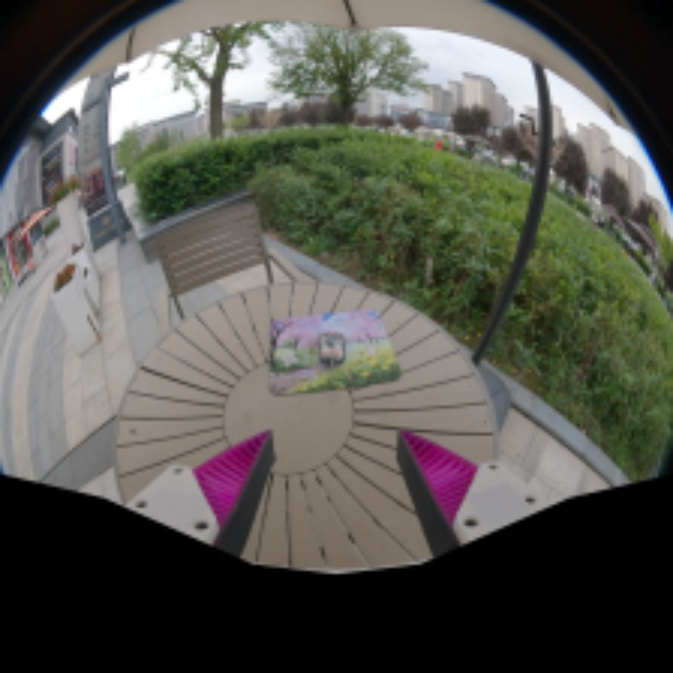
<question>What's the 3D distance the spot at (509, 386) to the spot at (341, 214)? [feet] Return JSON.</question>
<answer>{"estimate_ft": 6.4}</answer>
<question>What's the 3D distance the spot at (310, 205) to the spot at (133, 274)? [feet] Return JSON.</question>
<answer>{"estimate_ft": 7.4}</answer>
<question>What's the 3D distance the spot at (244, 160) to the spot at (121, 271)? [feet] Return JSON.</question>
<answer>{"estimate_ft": 7.3}</answer>
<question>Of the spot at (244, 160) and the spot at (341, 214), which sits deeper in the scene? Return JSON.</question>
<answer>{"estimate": "spot at (244, 160)"}</answer>
